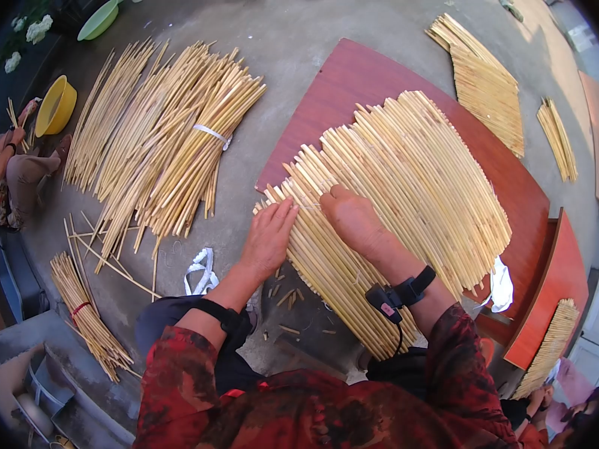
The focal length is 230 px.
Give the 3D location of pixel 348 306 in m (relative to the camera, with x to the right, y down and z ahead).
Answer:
(0.101, 0.167, 0.442)

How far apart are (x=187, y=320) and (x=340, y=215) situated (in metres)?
0.261

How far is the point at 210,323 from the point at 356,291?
11.34 inches

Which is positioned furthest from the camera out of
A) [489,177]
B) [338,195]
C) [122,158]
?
[122,158]

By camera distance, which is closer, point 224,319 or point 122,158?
point 224,319

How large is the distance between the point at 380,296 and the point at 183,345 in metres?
0.284

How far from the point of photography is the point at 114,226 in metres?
0.633

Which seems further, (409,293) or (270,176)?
(270,176)

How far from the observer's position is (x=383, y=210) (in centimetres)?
43.9

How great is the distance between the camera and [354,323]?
446mm

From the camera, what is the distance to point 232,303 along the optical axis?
0.315 m

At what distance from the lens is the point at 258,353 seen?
2.229 feet

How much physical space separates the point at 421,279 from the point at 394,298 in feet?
0.183

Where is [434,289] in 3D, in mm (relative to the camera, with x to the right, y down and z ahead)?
(189, 91, 275)

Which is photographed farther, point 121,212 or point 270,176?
point 121,212

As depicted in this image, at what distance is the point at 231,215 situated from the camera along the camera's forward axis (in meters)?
0.653

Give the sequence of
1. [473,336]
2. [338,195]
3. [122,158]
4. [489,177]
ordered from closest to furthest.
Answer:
1. [473,336]
2. [338,195]
3. [489,177]
4. [122,158]

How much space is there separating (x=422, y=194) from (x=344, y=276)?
237 millimetres

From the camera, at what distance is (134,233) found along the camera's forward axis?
667 millimetres

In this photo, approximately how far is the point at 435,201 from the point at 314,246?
0.279 metres

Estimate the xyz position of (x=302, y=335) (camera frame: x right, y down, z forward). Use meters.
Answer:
(0.012, 0.349, 0.666)

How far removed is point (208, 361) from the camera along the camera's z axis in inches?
9.38

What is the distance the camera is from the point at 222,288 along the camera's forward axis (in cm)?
32.8
